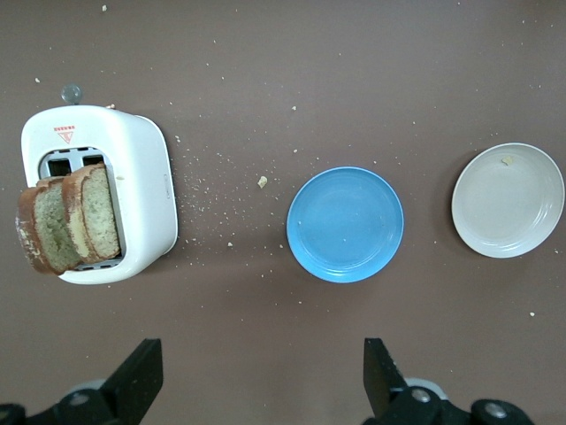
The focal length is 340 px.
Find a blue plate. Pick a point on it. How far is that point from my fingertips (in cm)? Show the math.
Where the fingertips would meet: pixel (264, 346), depth ≈ 16.4 cm
Blue plate: pixel (345, 219), depth ≈ 59.2 cm
Ahead = object depth - fingertip depth = 59.2 - 16.4 = 42.8 cm
Right of the fingertips ≈ 11.3 cm
Down from the fingertips ≈ -5.7 cm
Distance = √(ahead² + right² + down²) = √(42.8² + 11.3² + (-5.7)²) = 44.6 cm
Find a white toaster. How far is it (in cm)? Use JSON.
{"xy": [65, 139], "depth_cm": 40.2}
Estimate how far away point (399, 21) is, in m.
0.550
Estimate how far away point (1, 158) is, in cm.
55.8
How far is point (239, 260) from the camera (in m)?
0.602
